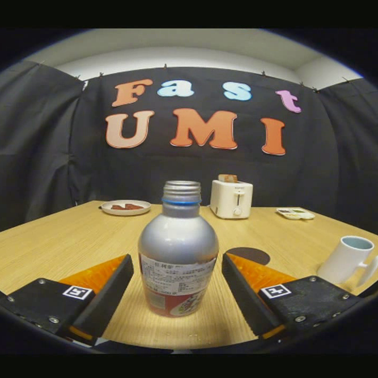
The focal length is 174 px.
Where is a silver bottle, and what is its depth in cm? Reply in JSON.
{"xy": [178, 250], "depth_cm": 11.9}
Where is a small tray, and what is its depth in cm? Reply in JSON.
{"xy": [295, 213], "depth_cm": 55.4}
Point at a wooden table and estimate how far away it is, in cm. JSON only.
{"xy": [40, 250], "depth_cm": 26.7}
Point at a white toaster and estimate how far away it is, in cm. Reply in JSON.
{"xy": [231, 198], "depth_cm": 53.1}
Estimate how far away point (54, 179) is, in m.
0.82
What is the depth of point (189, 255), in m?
0.12
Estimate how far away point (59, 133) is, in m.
0.79
